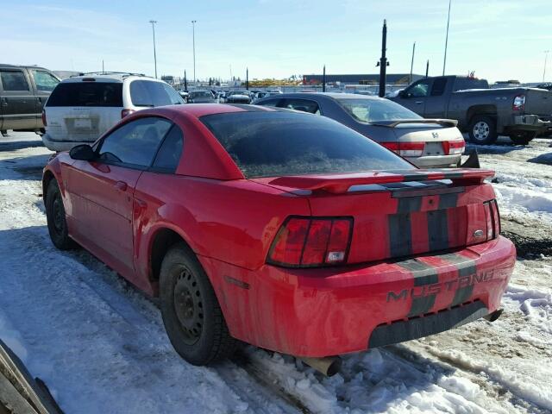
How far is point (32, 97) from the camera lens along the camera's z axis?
13109mm

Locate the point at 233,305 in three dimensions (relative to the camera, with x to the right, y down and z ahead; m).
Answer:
(-0.22, 0.51, 2.57)

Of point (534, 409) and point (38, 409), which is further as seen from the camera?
point (534, 409)

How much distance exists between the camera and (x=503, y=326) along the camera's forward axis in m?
3.45

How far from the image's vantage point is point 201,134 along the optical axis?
3090mm

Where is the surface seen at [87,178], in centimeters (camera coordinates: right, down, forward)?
(-158, -23, 419)

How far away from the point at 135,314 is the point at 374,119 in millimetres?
4681

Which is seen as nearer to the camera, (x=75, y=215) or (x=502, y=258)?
(x=502, y=258)

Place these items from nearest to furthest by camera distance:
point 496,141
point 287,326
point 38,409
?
1. point 38,409
2. point 287,326
3. point 496,141

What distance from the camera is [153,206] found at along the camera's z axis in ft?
10.3

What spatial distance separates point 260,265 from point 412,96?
1320 cm

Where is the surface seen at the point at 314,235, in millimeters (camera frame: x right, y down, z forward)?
(179, 135, 2336)

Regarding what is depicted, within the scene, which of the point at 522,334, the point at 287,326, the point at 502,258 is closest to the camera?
the point at 287,326

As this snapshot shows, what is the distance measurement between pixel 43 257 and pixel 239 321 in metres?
2.96

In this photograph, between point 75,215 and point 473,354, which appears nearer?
point 473,354

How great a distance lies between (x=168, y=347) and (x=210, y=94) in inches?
1097

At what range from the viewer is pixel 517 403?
2.59 m

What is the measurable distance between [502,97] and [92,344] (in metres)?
12.2

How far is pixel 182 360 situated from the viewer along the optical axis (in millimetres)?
2980

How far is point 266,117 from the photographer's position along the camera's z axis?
353 cm

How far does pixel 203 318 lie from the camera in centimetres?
279

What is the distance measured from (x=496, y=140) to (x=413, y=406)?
12829mm

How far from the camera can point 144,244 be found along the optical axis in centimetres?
327
